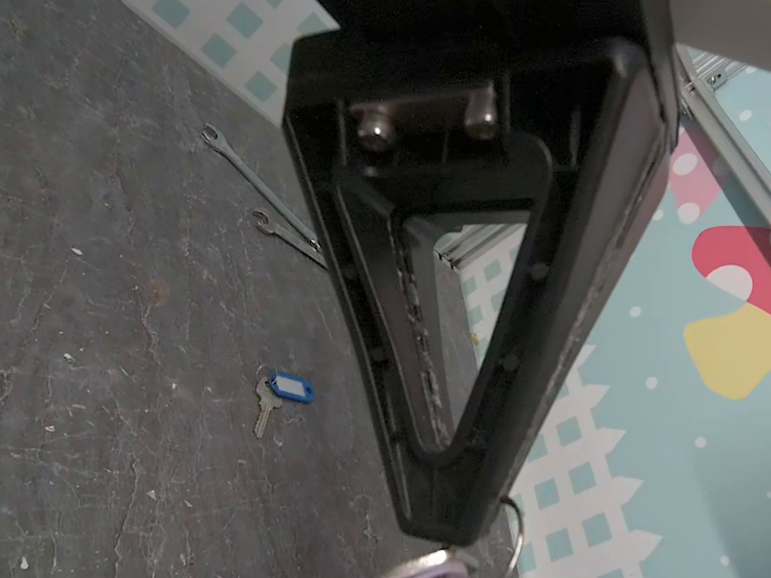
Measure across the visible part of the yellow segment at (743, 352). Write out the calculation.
Physical span ~ 8.1 cm
Opposite edges: (718, 318), (763, 378)
Apparent span = sqrt((763 - 718)**2 + (378 - 318)**2) = 75 px
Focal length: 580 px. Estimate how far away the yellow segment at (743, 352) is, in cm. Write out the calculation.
Distance = focal length * physical span / apparent span = 580 * 8.1 / 75 = 62.6 cm
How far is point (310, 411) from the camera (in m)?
0.509
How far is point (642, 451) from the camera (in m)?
0.670
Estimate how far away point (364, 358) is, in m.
0.109
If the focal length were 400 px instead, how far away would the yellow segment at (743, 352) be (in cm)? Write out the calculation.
Distance = focal length * physical span / apparent span = 400 * 8.1 / 75 = 43.2 cm
